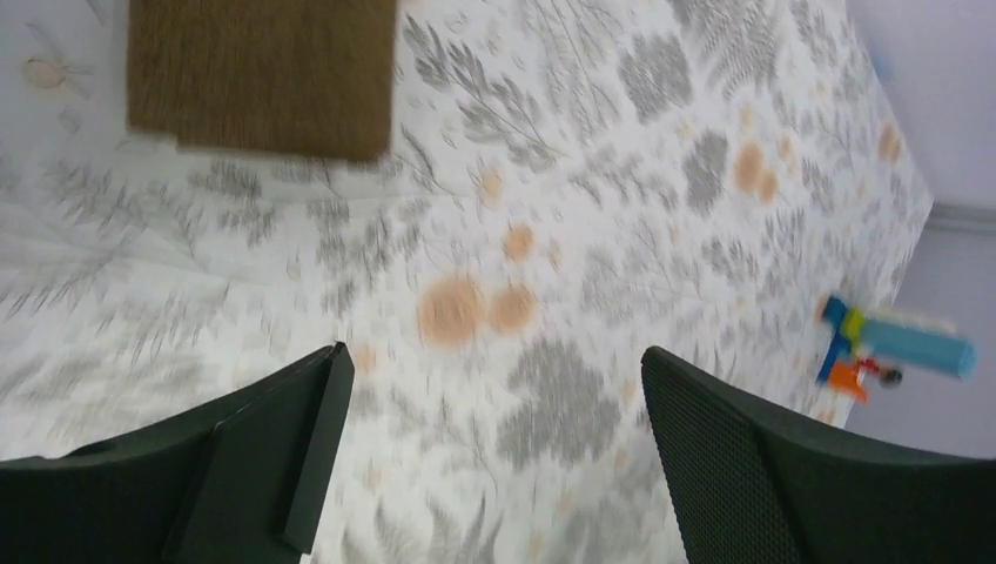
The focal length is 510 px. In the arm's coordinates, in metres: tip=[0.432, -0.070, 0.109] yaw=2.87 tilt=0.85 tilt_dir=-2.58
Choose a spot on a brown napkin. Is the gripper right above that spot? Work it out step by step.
Brown napkin: pixel (261, 75)
Going straight down, the gripper lands at: (356, 277)
Gap right in the image ≈ -0.038 m
Gap up in the image ≈ 0.080 m
Image right, in the arm's axes = (cos(yaw), sin(yaw)) = (cos(2.87), sin(2.87)) = (-0.963, 0.268)
Image up, in the arm's axes = (-sin(yaw), cos(yaw)) = (-0.268, -0.963)
Move = gap right · image right + gap up · image up = -0.038 · (-0.963, 0.268) + 0.080 · (-0.268, -0.963) = (0.015, -0.087) m
Goal = tip + move = (0.432, -0.070) + (0.015, -0.087) = (0.447, -0.157) m
Length of the move = √(0.015² + (-0.087)²) = 0.088 m
Lined up (within 0.02 m)? 0.088 ≥ 0.02, so no
